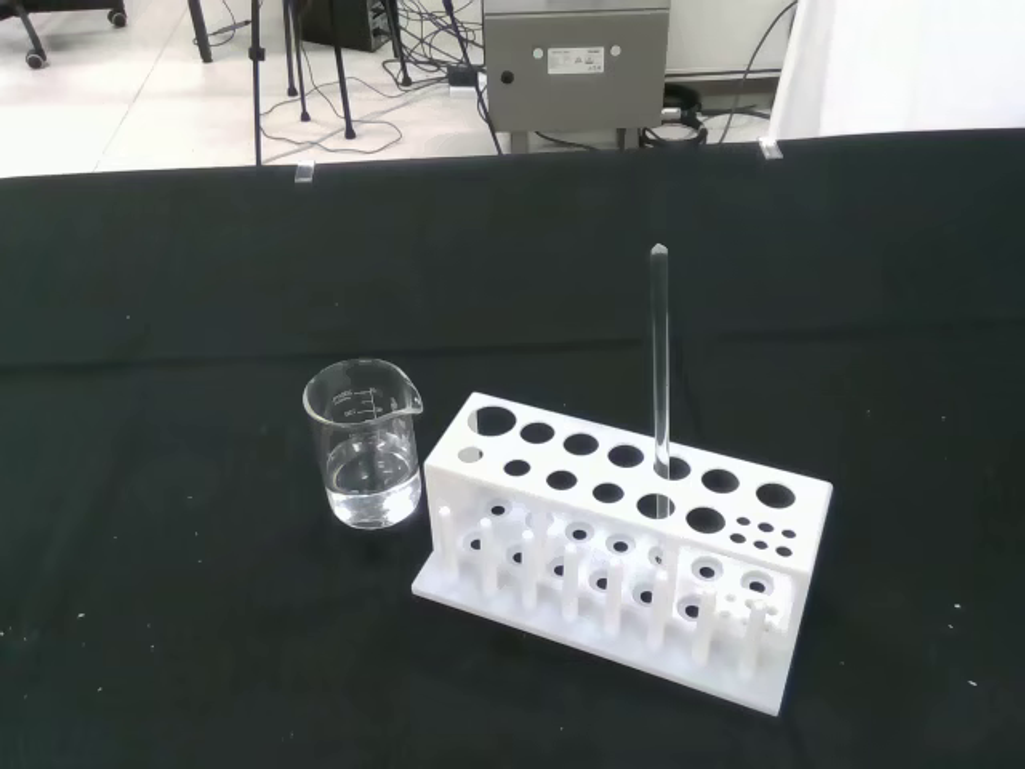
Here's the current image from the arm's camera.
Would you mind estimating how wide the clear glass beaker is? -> 2.4 in or so.
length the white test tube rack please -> That's around 8.9 in.
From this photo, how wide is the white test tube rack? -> Best guess: 5.1 in.
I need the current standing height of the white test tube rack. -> It's 3.6 in tall.
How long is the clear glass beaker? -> That's around 4.5 in.
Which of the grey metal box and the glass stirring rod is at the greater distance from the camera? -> My answer is the grey metal box.
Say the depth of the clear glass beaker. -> 26.3 in or so.
